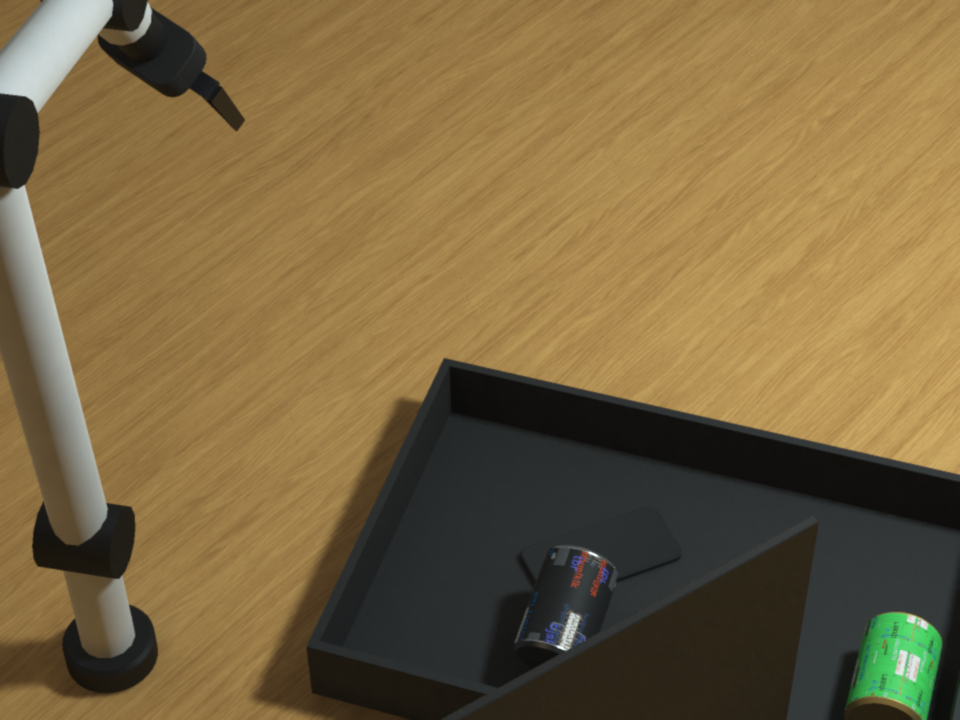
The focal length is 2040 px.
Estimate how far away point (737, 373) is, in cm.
227.1
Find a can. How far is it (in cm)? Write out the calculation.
Pixel: (894, 669)
Opposite edges: (857, 662), (934, 678)
Size in pixels = √((934 − 857)² + (678 − 662)²) = 79 px
True size ≈ 7.2 cm
Distance = focal length × true size ÷ size in pixels = 2040 × 7.2 ÷ 79 = 185.9 cm
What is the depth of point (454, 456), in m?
2.186
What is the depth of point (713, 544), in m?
2.096
